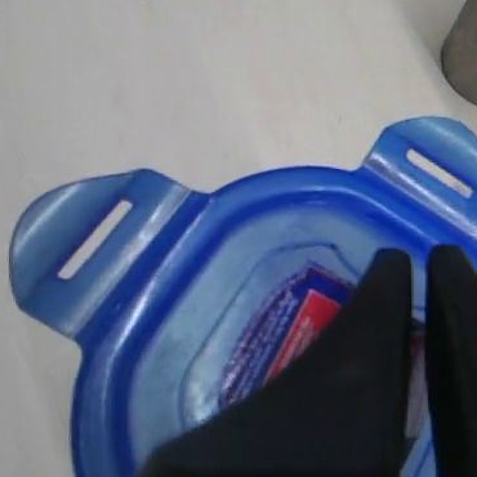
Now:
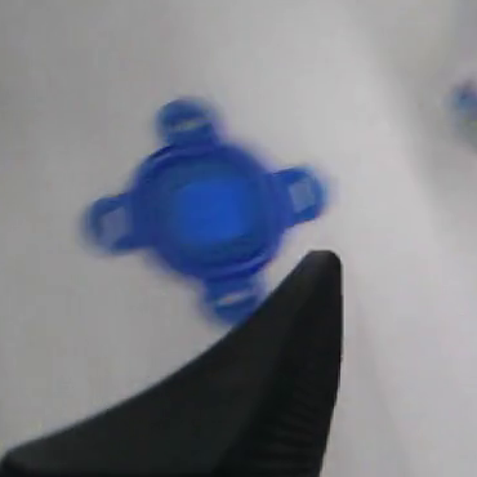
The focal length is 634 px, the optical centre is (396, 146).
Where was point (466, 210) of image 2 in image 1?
out of view
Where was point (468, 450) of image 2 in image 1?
out of view
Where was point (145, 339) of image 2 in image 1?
out of view
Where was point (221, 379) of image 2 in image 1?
on the gripper
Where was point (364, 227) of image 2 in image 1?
out of view
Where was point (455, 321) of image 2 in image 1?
out of view
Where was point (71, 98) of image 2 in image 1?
out of view
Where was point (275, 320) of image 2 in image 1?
on the gripper
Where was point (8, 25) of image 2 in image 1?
out of view
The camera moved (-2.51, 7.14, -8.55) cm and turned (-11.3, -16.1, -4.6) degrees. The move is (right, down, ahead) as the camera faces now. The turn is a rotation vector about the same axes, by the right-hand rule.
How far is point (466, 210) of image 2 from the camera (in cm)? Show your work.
Same point in image 1: out of view, so can't triangulate
Estimated depth ≈ 37.9 cm
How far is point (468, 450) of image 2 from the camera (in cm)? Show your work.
Same point in image 1: out of view, so can't triangulate
Estimated depth ≈ 34.5 cm
